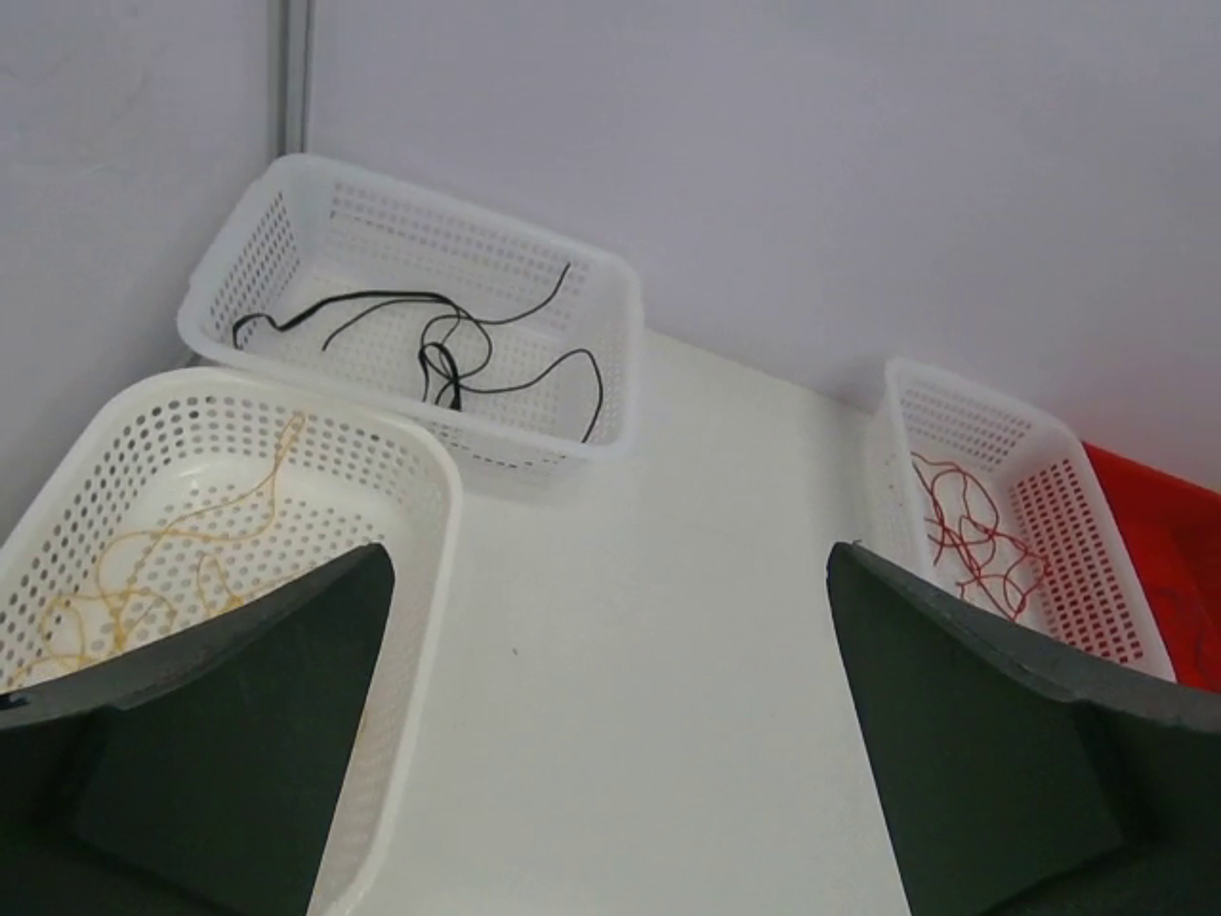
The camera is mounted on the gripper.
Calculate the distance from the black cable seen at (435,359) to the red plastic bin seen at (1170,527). The red plastic bin seen at (1170,527) lies at a distance from the black cable seen at (435,359) of about 97.1 cm.
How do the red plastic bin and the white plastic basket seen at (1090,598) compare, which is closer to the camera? Depth-wise, of the red plastic bin and the white plastic basket seen at (1090,598), the nearer is the white plastic basket.
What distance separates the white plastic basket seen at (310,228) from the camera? In camera coordinates, the white plastic basket seen at (310,228) has a depth of 71.5 cm.
